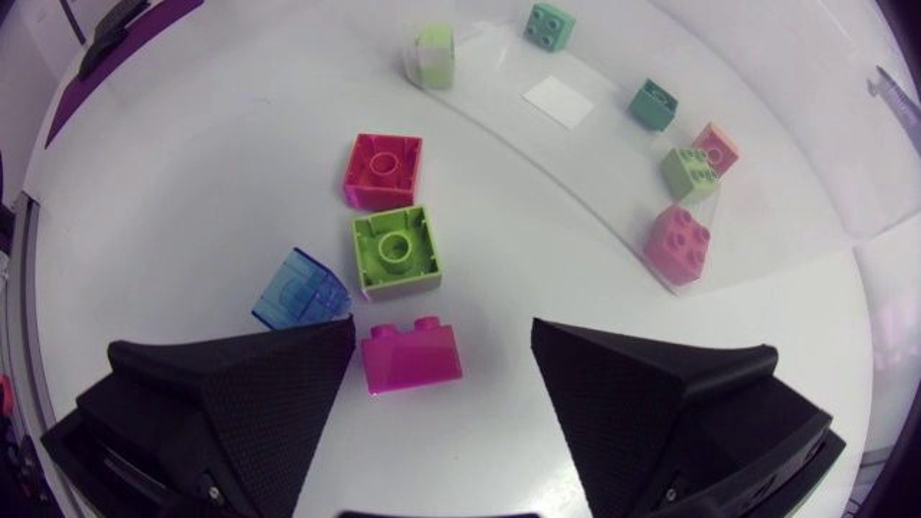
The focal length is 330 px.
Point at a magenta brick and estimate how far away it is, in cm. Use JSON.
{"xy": [413, 354], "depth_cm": 10.4}
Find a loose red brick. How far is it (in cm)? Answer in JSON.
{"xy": [383, 164], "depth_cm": 15.0}
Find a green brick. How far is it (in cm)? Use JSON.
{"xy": [395, 248], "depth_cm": 13.6}
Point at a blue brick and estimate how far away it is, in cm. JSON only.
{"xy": [300, 288], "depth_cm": 10.9}
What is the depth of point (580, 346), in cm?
7.5
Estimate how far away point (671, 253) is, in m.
0.136
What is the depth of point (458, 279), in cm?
14.8
